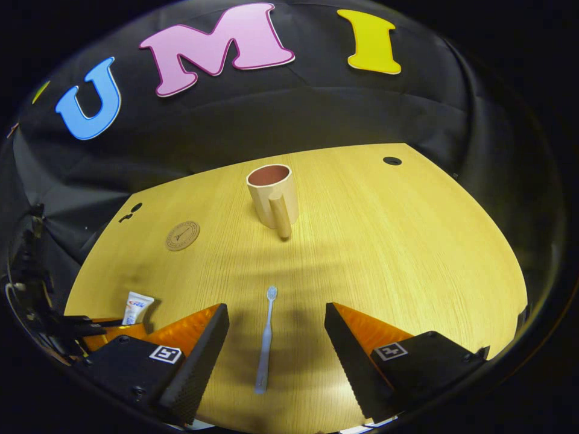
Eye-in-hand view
> To slide the round coaster at (183,234) away from the centre of the photo, which side of it should you push on, right or left?
Right.
> In a horizontally flipped print of this photo, which half, right or left, should you tell a friend to check for the round coaster at (183,234)?
Right.
